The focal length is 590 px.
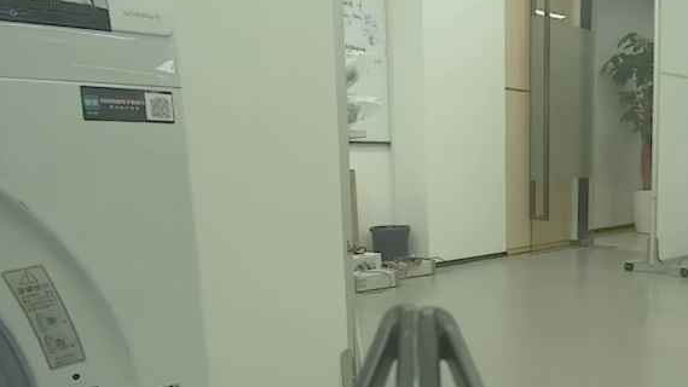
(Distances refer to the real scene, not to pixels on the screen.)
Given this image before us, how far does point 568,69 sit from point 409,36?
1.32m

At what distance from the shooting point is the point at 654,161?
3475mm

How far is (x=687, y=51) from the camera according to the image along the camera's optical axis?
3456mm

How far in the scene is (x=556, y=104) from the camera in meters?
4.12

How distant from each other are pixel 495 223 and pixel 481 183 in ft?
0.96

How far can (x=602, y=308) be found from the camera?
8.352 feet

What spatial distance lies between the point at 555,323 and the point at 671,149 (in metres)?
1.75

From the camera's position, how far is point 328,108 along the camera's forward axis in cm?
131.2

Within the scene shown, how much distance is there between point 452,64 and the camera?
362.1 cm

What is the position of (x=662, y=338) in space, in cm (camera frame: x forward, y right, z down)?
(207.8, 119.9, 54.1)

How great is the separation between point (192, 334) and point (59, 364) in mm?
100

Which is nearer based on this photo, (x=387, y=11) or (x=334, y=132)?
(x=334, y=132)

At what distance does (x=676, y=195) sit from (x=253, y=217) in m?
3.20

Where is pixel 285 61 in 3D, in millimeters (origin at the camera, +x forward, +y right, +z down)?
(1254, -113, -264)

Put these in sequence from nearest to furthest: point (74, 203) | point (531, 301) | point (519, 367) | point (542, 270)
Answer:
point (74, 203), point (519, 367), point (531, 301), point (542, 270)

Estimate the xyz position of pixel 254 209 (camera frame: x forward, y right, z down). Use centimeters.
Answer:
(123.4, -17.9, 3.7)

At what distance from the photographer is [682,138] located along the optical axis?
3502 millimetres

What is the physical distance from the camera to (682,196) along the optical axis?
354.3cm

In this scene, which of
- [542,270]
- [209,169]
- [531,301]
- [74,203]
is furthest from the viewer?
[542,270]

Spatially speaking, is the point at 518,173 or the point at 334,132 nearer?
the point at 334,132

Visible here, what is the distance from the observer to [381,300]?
116.56 inches

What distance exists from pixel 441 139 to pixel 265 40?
2500mm
